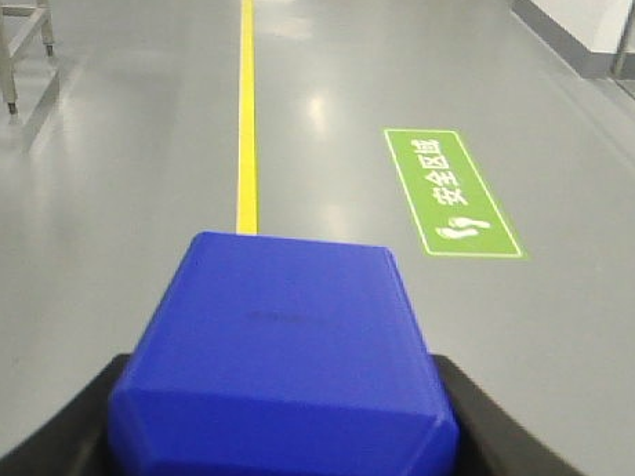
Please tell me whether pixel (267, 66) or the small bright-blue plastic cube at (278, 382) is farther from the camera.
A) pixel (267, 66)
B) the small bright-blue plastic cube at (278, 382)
A
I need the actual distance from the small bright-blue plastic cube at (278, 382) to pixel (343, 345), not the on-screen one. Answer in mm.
17 millimeters
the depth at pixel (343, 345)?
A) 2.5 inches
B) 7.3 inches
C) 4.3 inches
C
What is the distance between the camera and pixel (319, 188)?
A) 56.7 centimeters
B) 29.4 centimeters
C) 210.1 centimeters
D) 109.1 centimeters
C
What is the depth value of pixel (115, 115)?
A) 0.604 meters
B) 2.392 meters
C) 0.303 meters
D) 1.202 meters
B
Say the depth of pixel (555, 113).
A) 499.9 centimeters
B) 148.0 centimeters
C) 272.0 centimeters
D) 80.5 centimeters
C
